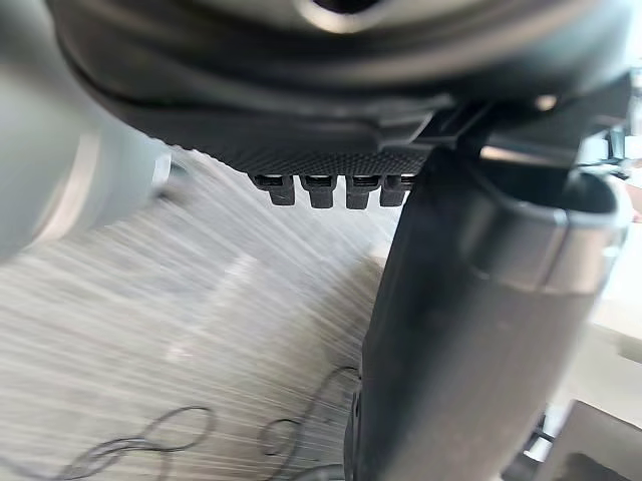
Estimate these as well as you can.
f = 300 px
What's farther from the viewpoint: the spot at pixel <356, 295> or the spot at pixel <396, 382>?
the spot at pixel <356, 295>
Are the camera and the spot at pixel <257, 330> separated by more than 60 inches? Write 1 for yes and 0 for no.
0
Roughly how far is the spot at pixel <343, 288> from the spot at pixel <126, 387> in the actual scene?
24.4 inches
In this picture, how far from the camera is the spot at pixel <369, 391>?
2.5 inches
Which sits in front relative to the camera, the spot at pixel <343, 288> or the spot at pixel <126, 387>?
the spot at pixel <126, 387>
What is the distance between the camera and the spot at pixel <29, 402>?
21.5 inches
